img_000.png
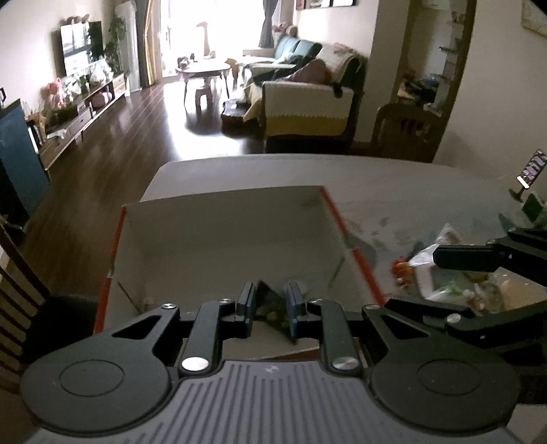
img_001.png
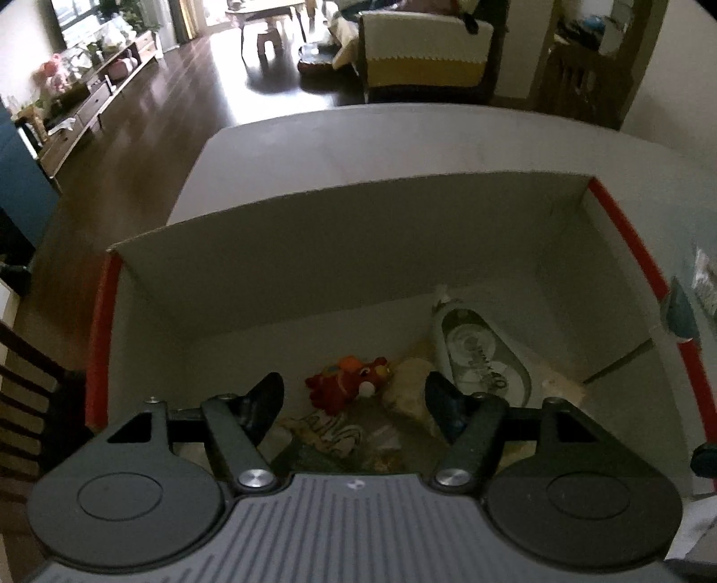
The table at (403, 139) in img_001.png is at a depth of 33.4 cm.
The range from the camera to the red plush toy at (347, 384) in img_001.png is 17.4 cm.
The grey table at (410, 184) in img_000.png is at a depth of 55.5 cm.
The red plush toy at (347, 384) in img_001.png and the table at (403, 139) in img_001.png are 27.7 cm apart.
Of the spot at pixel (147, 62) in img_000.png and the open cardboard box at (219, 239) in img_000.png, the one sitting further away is the spot at pixel (147, 62) in img_000.png.
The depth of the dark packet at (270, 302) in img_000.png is 30.1 cm.
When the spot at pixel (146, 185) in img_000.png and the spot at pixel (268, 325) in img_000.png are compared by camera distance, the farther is the spot at pixel (146, 185) in img_000.png.
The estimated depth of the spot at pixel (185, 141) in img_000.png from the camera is 217.6 cm.
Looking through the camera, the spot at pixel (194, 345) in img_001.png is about 21.3 cm away.
